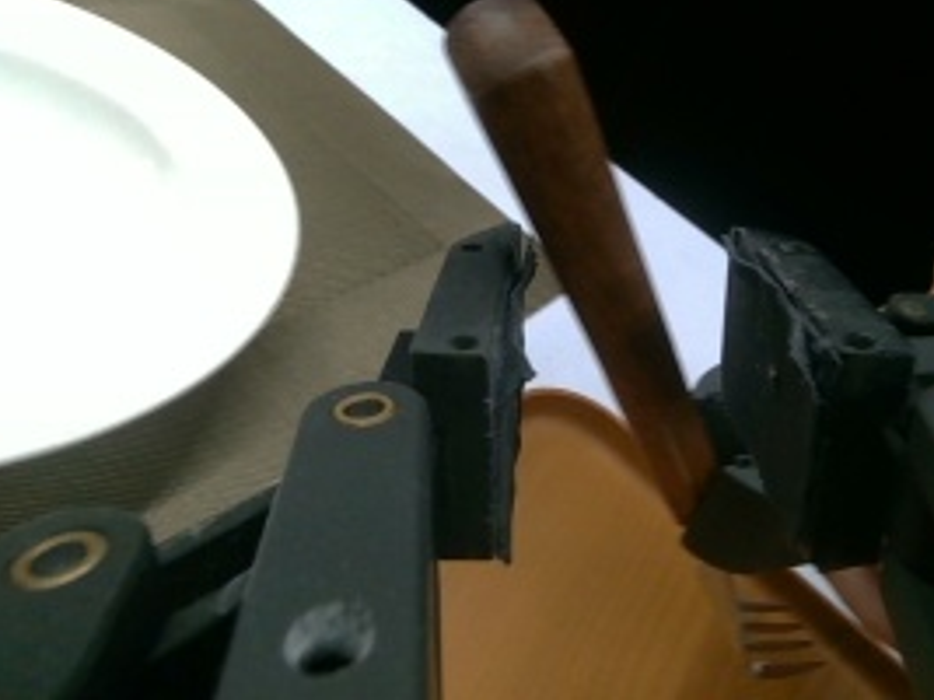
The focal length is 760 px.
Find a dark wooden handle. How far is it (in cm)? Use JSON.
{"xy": [508, 54], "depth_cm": 7.4}
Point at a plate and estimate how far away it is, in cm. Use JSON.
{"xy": [57, 222], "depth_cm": 24.9}
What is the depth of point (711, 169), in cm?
114.5
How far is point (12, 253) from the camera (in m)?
0.233
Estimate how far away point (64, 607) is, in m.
0.052
